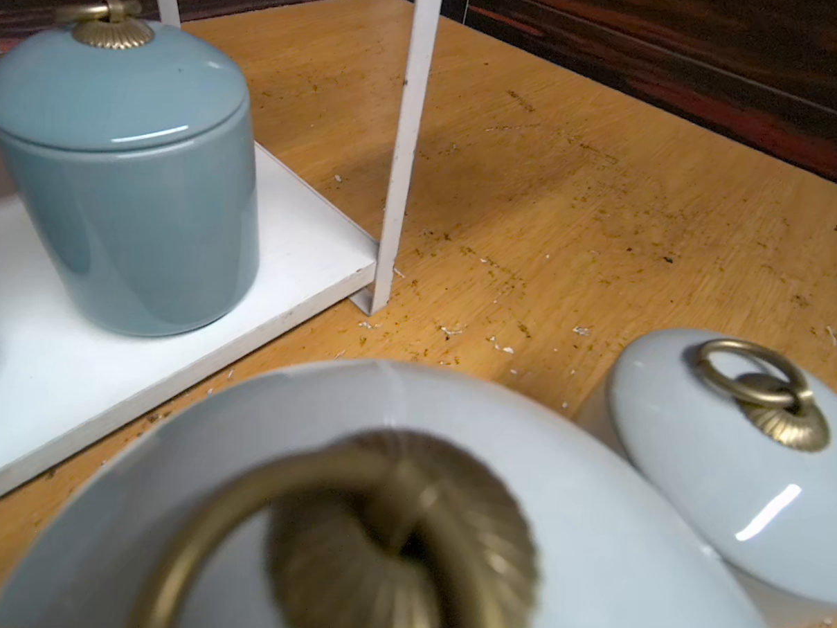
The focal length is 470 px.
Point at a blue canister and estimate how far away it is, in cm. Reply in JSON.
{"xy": [115, 106], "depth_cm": 11.9}
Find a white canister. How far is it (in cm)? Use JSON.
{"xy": [752, 446], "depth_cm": 11.1}
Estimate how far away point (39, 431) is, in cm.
14.7
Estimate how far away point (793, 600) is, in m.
0.10
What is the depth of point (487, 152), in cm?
37.4
